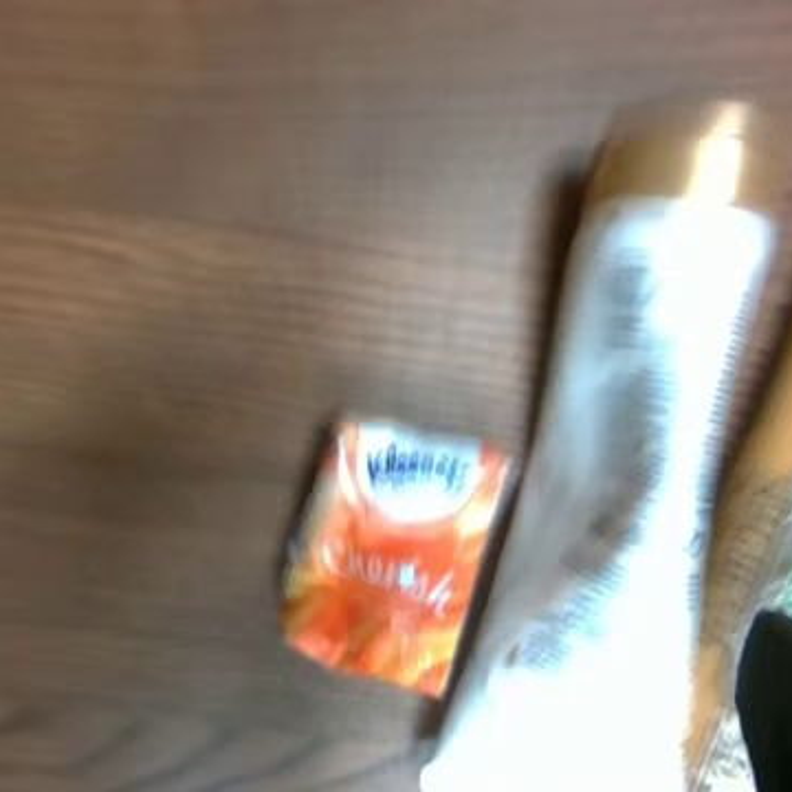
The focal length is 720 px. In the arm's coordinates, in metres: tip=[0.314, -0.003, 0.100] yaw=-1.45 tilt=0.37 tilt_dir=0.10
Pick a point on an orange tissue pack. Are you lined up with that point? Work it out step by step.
Orange tissue pack: pixel (388, 546)
Going straight down, the gripper lands at: (342, 486)
Gap right in the image ≈ 0.013 m
Gap up in the image ≈ -0.017 m
Image right, in the arm's axes = (cos(yaw), sin(yaw)) = (cos(-1.45), sin(-1.45)) = (0.121, -0.993)
Image up, in the arm's axes = (-sin(yaw), cos(yaw)) = (0.993, 0.121)
Move = gap right × image right + gap up × image up = 0.013 × (0.121, -0.993) + (-0.017) × (0.993, 0.121) = (-0.015, -0.015) m
New position = tip + move = (0.314, -0.003) + (-0.015, -0.015) = (0.299, -0.018) m
Length of the move = √((-0.015)² + (-0.015)²) = 0.021 m
Lined up (within 0.02 m)? 0.021 ≥ 0.02, so no
